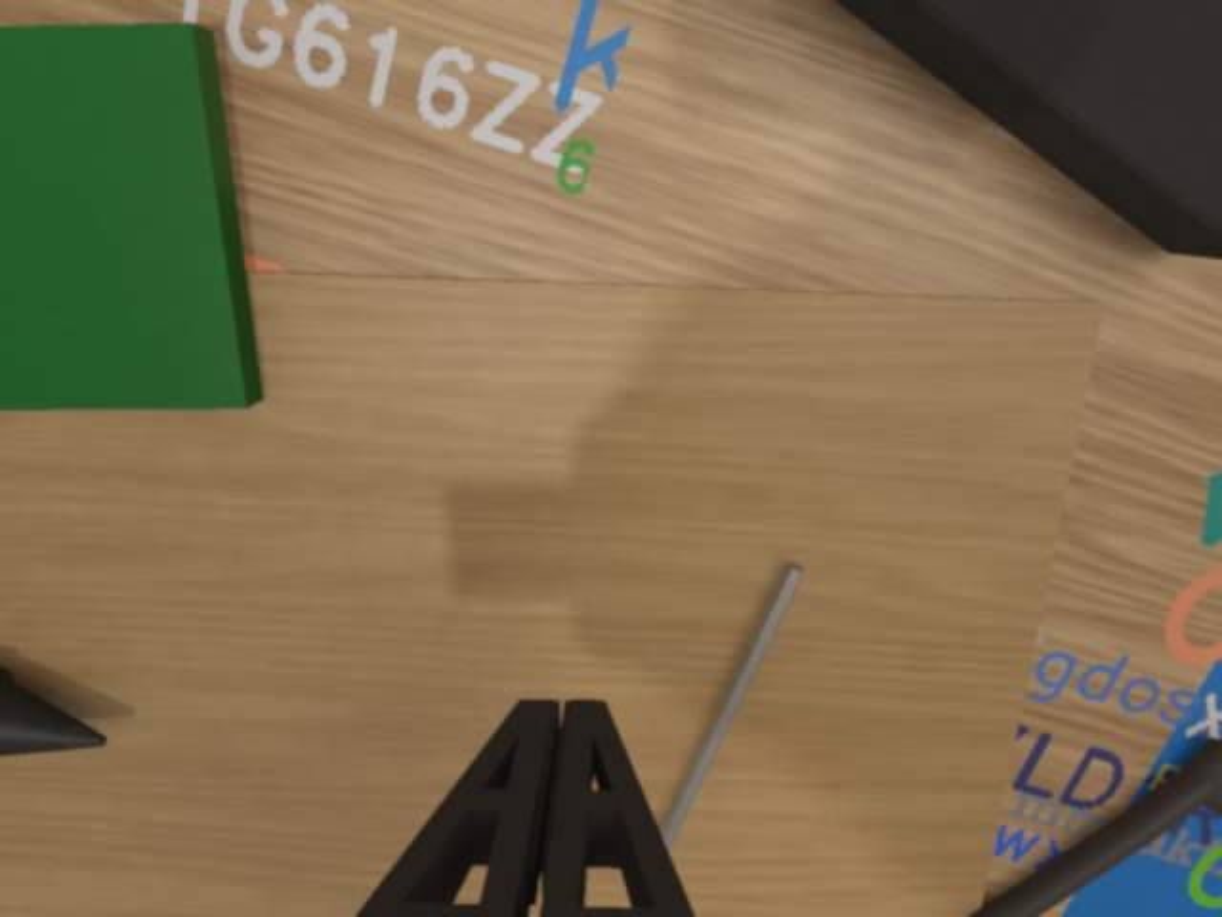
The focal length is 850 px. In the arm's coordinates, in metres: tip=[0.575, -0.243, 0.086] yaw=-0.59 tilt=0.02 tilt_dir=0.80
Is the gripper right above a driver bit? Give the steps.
Driver bit: pixel (732, 700)
Going straight down, the gripper lands at: (581, 580)
Offset right in the image ≈ 0.028 m
Offset up in the image ≈ -0.022 m
Image right, in the arm's axes = (cos(yaw), sin(yaw)) = (cos(-0.59), sin(-0.59)) = (0.831, -0.556)
Image up, in the arm's axes = (-sin(yaw), cos(yaw)) = (0.556, 0.831)
Move = offset right * image right + offset up * image up = 0.028 * (0.831, -0.556) + (-0.022) * (0.556, 0.831) = (0.011, -0.034) m
Target = tip + move = (0.575, -0.243) + (0.011, -0.034) = (0.586, -0.277) m
Distance to move = sqrt(0.011^2 + (-0.034)^2) = 0.036 m
Lined up (within 0.02 m)? 0.036 >= 0.02, so no
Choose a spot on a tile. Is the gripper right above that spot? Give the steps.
Tile: pixel (119, 224)
Going straight down, the gripper lands at: (581, 580)
Offset right in the image ≈ -0.070 m
Offset up in the image ≈ 0.064 m
Image right, in the arm's axes = (cos(yaw), sin(yaw)) = (cos(-0.59), sin(-0.59)) = (0.831, -0.556)
Image up, in the arm's axes = (-sin(yaw), cos(yaw)) = (0.556, 0.831)
Move = offset right * image right + offset up * image up = -0.070 * (0.831, -0.556) + 0.064 * (0.556, 0.831) = (-0.023, 0.092) m
Target = tip + move = (0.575, -0.243) + (-0.023, 0.092) = (0.552, -0.151) m
Distance to move = sqrt((-0.023)^2 + 0.092^2) = 0.095 m
Lined up (within 0.02 m)? 0.095 >= 0.02, so no
